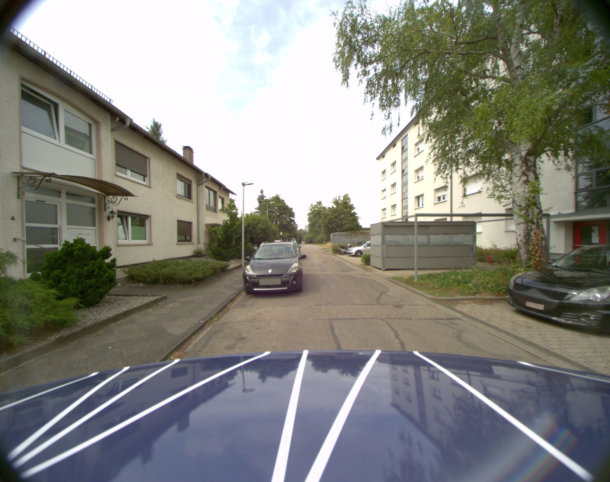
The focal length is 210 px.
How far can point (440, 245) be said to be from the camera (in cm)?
996

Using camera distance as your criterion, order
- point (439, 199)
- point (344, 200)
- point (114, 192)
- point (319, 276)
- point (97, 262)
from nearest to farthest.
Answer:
point (97, 262)
point (114, 192)
point (319, 276)
point (439, 199)
point (344, 200)

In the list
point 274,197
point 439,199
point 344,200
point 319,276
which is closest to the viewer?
point 319,276

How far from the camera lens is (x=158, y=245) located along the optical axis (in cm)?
1088

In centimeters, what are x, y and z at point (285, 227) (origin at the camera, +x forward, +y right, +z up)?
(4690, -448, 337)

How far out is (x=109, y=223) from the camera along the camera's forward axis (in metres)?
7.38

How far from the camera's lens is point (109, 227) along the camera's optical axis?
7384 millimetres

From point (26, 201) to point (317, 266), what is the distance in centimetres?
1145

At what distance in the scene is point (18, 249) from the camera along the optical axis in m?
4.99

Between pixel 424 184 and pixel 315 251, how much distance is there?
14.2 m

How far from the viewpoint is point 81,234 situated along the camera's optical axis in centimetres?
659

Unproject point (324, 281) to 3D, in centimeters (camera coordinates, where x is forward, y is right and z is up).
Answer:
(849, 74, -151)

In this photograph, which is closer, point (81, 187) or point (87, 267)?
point (87, 267)

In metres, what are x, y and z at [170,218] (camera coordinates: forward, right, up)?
(11.91, -7.55, 1.41)

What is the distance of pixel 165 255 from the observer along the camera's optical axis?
37.6 feet

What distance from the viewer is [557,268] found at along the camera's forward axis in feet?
15.2

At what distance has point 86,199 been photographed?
6.73m

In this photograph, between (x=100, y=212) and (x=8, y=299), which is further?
(x=100, y=212)

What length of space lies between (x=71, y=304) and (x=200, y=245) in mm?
11834

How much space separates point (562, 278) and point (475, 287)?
183 centimetres

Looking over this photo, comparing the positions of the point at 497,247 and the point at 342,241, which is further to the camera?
the point at 342,241

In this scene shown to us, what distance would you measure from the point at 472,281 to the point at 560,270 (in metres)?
1.96

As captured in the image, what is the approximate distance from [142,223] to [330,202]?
24325 millimetres
